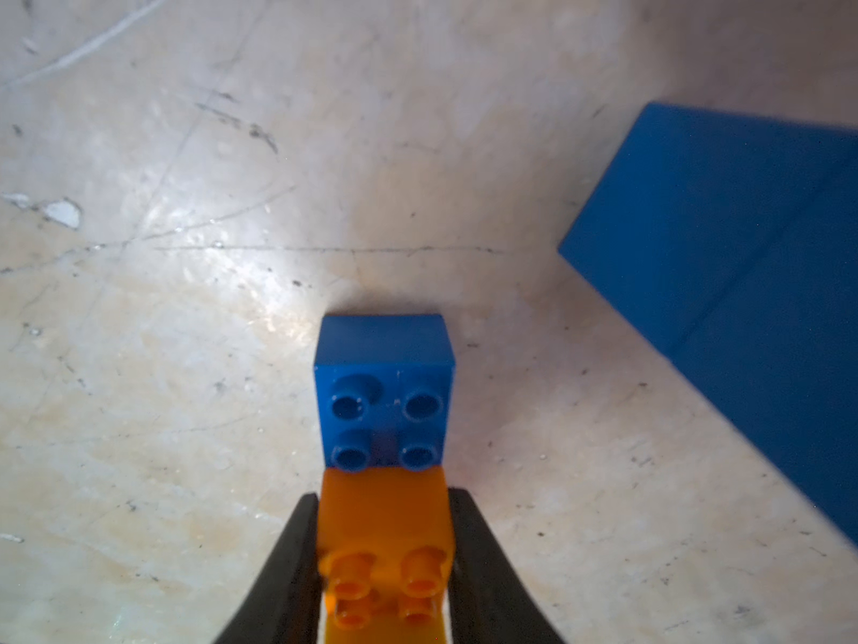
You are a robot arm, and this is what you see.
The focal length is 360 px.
(1) Estimate the blue brick at <383, 365>'s real width, not how big it looks in the image. Measure in millimeters. A rough figure will do. Format: JSON
Solution: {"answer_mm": 31}
(2) Distance of the blue brick at <383, 365> from the lens in millimeters? A rough figure will do. Format: JSON
Solution: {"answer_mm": 80}
